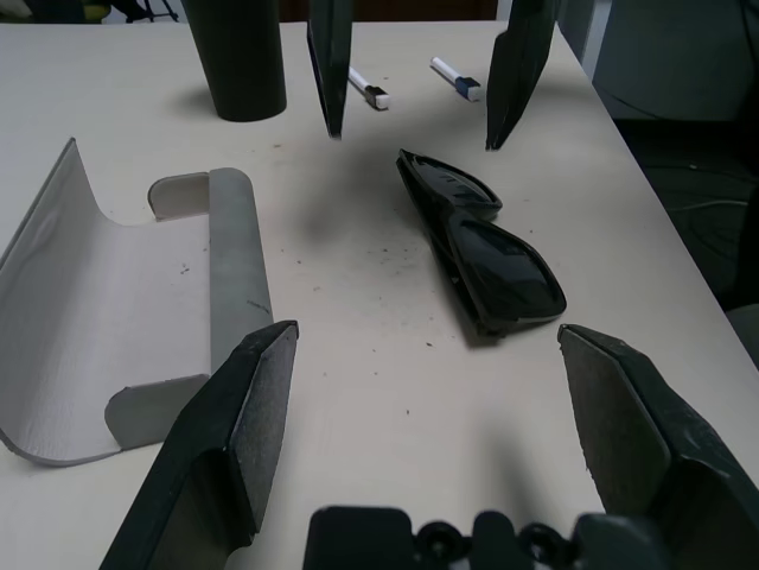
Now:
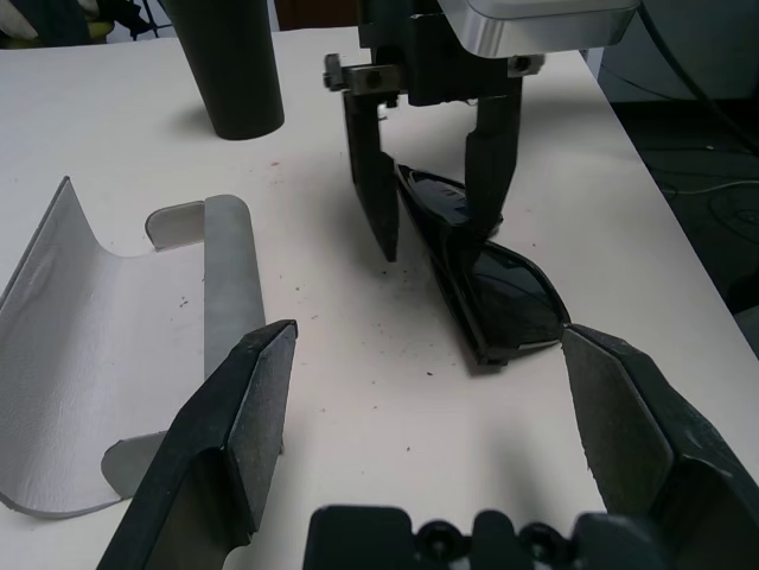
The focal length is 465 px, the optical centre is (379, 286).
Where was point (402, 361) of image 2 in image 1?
[402, 332]
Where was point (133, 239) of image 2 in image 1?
[133, 210]
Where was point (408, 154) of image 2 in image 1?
[410, 141]
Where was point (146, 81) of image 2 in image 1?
[146, 61]
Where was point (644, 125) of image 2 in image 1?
[632, 142]
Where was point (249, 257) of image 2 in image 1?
[254, 226]
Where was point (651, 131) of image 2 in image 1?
[638, 148]
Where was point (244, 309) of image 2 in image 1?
[249, 273]
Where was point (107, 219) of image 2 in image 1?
[106, 189]
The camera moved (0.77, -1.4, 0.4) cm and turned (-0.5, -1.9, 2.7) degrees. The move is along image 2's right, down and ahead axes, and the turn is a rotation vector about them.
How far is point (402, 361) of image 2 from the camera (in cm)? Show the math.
In image 1: (402, 332)
Lens distortion: small
Corrected for the turn = (402, 332) rotated by (0.5, 1.9, -2.7) degrees = (420, 327)
Parallax in y = 327 - 361 = -34 px
Pixels from centre = 327 - 286 = 41 px
Depth = (focal length * move down - pixels from centre * move ahead) / parallax = (465 * (-1.4) - 41 * 0.4) / (-34) = (-651 - 16.4) / (-34) = -667.4 / (-34) = 19.6 cm
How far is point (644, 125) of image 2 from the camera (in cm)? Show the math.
In image 1: (632, 142)
Lens distortion: small
Corrected for the turn = (632, 142) rotated by (0.5, 1.9, -2.7) degrees = (646, 122)
Parallax in y = 122 - 125 = -3 px, too small to triangulate
Depth: about 202.6 cm
